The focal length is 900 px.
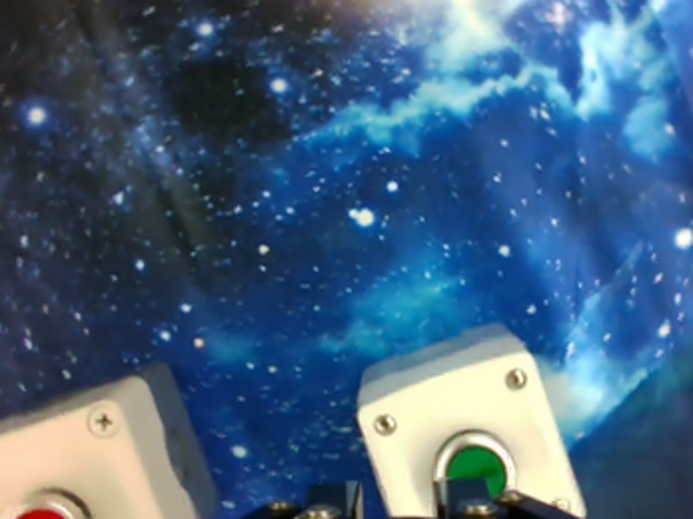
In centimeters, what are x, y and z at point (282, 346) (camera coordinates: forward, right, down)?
(41.0, -2.9, 3.9)

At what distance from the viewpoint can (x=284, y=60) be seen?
0.40 meters

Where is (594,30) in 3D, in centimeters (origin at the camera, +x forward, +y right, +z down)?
(39.4, 10.9, -10.1)

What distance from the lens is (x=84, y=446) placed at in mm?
332

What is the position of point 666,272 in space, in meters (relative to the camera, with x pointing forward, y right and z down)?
(0.402, 0.145, 0.006)

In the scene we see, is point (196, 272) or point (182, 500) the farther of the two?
point (196, 272)

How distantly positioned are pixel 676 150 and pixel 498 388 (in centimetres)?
14.7

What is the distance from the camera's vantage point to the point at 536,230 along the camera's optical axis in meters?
0.40

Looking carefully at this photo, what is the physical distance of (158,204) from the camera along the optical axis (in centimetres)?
40.5

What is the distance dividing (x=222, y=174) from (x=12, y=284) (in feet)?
0.34

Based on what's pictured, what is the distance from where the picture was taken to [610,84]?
39.6 centimetres

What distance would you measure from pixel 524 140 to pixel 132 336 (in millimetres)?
196

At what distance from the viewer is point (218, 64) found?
0.40 m

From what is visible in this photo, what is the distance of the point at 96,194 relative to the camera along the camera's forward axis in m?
0.41

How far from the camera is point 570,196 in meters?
0.40

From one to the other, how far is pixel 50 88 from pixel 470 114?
0.18 meters

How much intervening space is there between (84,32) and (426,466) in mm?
234

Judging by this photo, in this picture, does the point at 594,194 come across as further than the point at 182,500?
Yes

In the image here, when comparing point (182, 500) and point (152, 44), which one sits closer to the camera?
point (182, 500)

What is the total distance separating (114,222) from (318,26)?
0.408 feet

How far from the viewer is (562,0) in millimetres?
393
